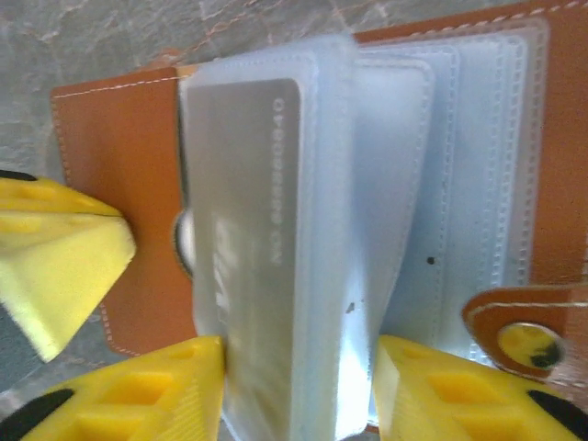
(1) How much larger is the depth of the surface at 60,48 than that of the surface at 263,155?
Solution: 5.3 centimeters
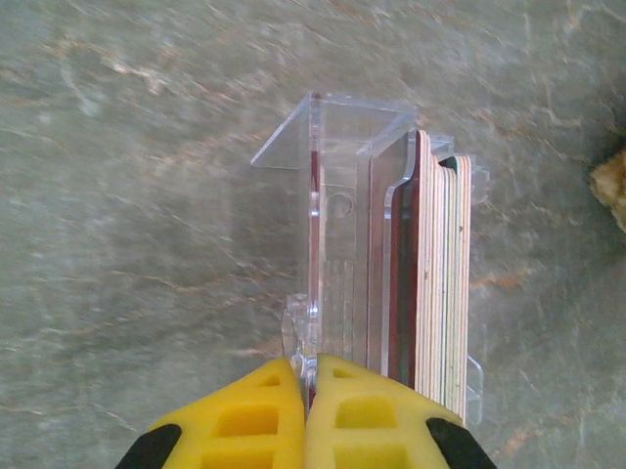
(2) How much larger is the depth of the surface at 541,402 than that of the surface at 198,414?
Solution: 17.3 centimeters
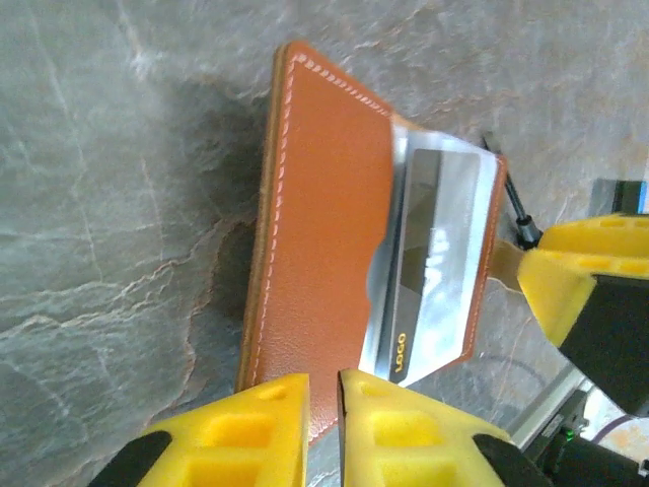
(3) How much larger is the depth of the surface at 579,455 than that of the surface at 184,185?
Solution: 25.2 centimeters
